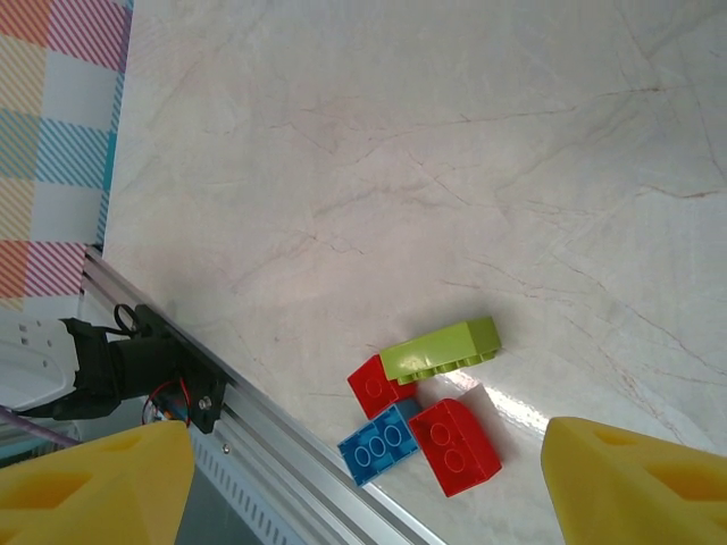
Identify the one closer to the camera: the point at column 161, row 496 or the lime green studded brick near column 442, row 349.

The point at column 161, row 496 is closer to the camera.

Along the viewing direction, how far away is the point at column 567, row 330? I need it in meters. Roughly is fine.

Its depth is about 0.23 meters.

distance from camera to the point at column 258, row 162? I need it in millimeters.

405 millimeters or so.

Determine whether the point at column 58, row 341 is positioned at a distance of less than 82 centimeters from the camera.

yes

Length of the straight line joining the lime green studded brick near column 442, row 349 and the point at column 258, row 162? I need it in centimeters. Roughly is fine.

roughly 25 centimeters

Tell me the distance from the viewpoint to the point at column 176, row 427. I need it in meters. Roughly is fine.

0.09 meters.

